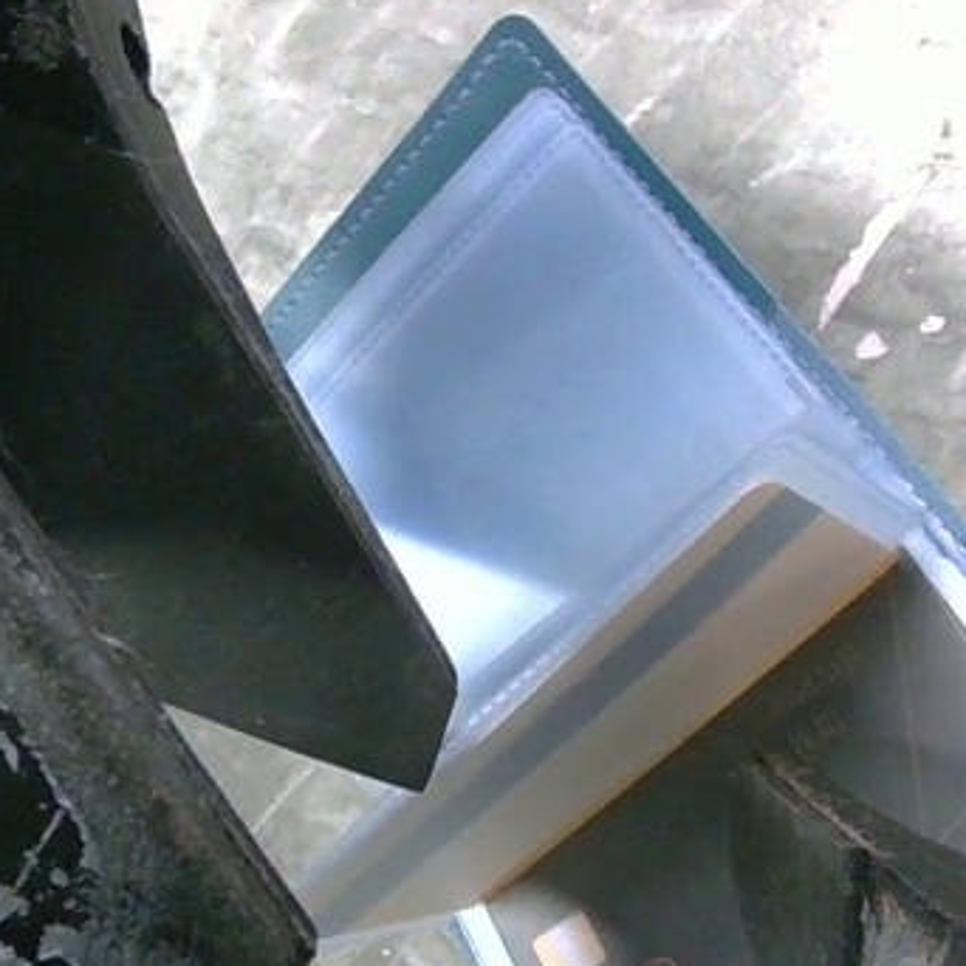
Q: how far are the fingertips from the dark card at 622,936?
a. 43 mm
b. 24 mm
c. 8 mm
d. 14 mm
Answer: a.
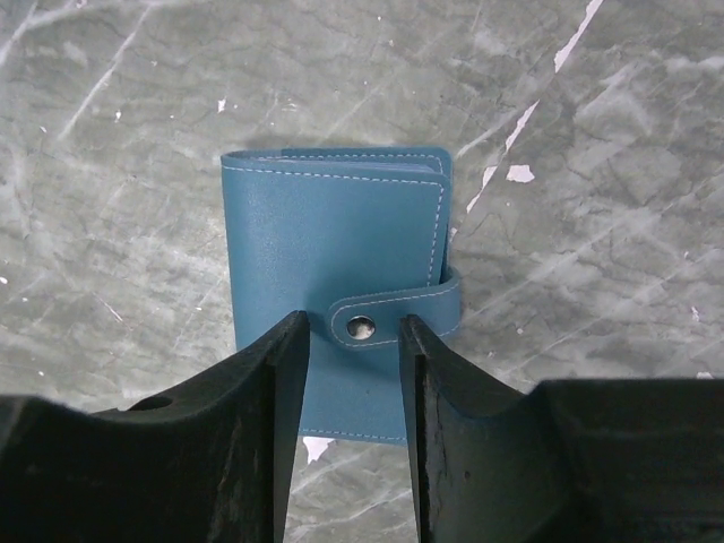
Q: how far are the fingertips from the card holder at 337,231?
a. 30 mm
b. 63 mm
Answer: a.
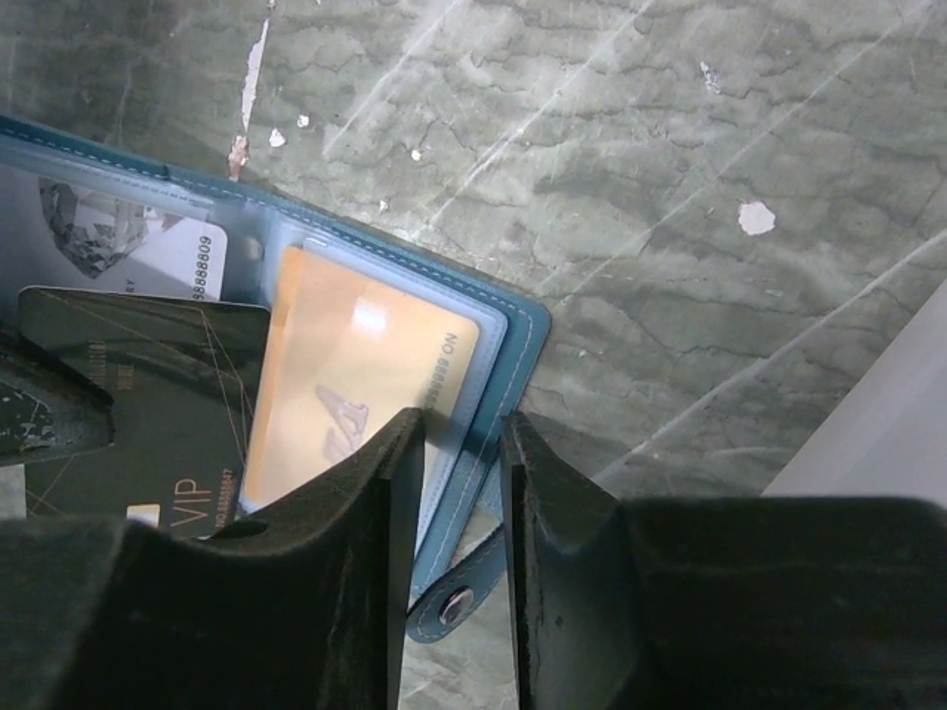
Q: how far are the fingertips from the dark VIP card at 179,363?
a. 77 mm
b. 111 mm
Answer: a.
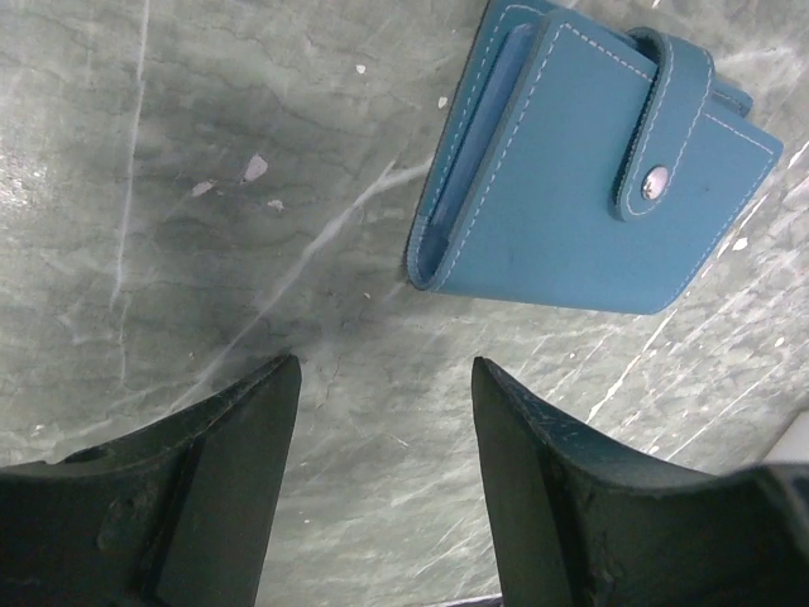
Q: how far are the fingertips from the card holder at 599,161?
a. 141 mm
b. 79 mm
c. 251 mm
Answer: b.
